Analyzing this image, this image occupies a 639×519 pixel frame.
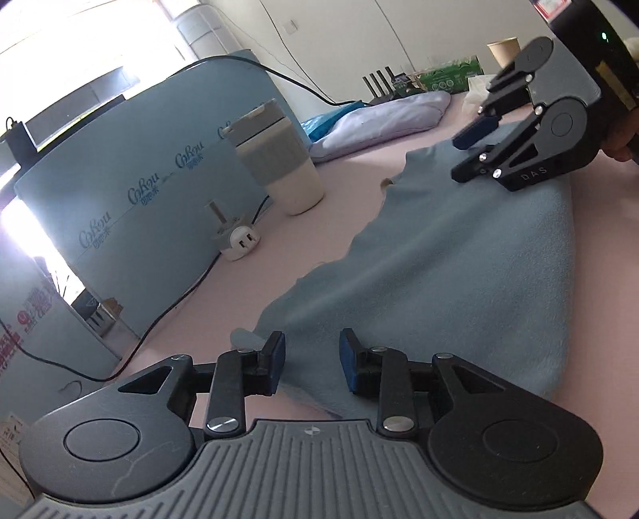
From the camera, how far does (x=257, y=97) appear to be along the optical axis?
18.58 inches

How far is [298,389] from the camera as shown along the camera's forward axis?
0.144 meters

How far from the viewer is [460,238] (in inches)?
6.40

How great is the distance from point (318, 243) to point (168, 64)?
3.253m

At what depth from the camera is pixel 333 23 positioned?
1.392 meters

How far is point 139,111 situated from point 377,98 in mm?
1650

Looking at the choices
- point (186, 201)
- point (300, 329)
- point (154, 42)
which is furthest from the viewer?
point (154, 42)

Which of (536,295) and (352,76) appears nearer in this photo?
(536,295)

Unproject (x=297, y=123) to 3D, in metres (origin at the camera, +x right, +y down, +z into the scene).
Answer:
(-0.024, -0.283, 0.543)

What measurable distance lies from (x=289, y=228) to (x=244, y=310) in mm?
137

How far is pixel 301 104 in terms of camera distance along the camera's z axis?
193.9cm

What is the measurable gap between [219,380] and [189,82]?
47.5 cm

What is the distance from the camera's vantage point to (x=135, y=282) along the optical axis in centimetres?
34.5

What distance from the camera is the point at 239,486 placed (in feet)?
0.137

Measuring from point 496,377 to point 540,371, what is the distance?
2.7cm

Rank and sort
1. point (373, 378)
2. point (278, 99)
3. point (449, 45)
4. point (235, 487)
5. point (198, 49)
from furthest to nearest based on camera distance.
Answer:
point (198, 49), point (449, 45), point (278, 99), point (373, 378), point (235, 487)

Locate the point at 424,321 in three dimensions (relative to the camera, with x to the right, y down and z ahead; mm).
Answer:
(55, 26, 135)

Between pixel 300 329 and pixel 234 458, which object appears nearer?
pixel 234 458

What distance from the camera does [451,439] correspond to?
0.168 feet

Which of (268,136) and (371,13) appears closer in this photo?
(268,136)

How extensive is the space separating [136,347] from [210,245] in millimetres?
183

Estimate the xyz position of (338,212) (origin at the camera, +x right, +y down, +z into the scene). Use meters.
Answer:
(0.032, -0.061, 0.337)

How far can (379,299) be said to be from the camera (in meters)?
0.163
